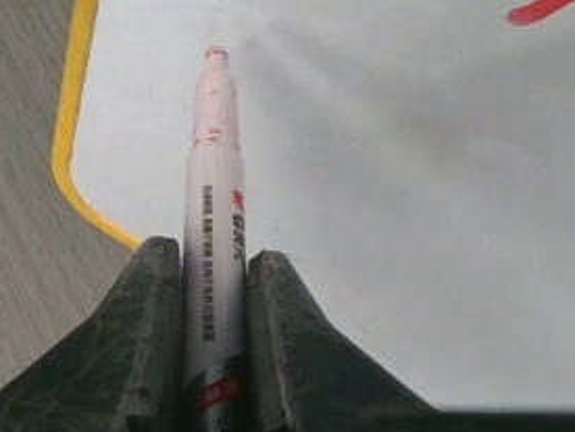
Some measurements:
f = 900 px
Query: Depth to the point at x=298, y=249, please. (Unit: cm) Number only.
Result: 23.6
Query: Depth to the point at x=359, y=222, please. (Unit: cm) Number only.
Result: 22.0
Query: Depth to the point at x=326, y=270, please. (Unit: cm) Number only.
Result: 23.9
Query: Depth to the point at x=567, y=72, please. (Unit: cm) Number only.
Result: 16.4
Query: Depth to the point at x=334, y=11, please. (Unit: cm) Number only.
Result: 17.4
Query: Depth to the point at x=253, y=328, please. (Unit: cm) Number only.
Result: 11.6
